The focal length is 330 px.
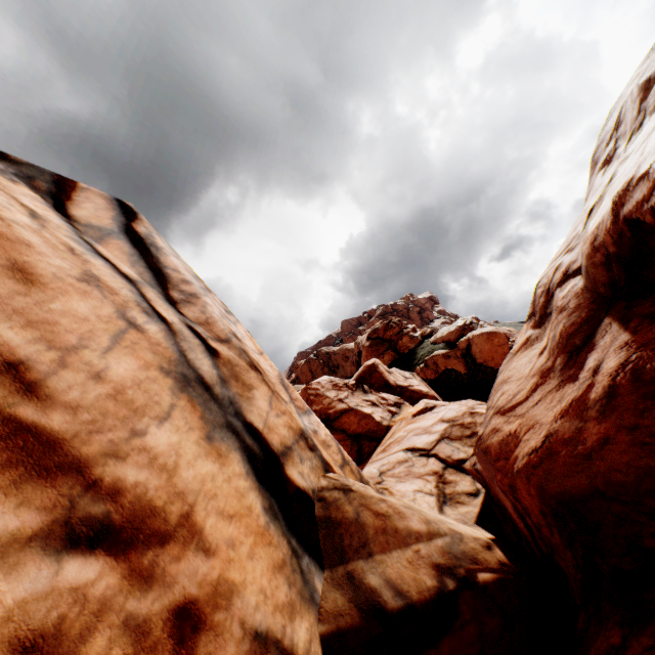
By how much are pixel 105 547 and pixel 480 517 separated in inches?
362

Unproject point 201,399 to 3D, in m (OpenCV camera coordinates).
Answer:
(-2.26, 1.29, 5.85)

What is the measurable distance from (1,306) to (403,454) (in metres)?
12.3

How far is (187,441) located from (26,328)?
2534mm

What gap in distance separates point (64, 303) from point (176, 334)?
196 centimetres

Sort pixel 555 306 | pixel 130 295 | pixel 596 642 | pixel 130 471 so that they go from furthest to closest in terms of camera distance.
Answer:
1. pixel 555 306
2. pixel 130 295
3. pixel 596 642
4. pixel 130 471

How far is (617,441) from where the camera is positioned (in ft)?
15.6

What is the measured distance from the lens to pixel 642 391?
464cm

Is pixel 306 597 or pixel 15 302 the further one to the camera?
pixel 306 597

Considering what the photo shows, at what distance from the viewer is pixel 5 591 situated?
2590 millimetres

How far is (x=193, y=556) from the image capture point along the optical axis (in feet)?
13.2

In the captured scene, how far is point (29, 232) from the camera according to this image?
198 inches

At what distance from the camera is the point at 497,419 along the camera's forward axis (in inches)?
300

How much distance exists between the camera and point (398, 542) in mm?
6102

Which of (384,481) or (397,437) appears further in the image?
(397,437)

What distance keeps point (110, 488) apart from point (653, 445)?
6.82m

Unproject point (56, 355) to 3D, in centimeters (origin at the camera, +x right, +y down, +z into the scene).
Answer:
(-338, 35, 409)

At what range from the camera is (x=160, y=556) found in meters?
3.70

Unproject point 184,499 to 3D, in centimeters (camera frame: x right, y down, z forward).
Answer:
(-191, 230, 438)

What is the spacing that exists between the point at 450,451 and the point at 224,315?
9.27 metres

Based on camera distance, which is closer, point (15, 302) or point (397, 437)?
point (15, 302)

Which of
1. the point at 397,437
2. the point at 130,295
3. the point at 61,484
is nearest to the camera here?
the point at 61,484

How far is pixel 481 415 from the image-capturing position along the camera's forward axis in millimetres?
13555
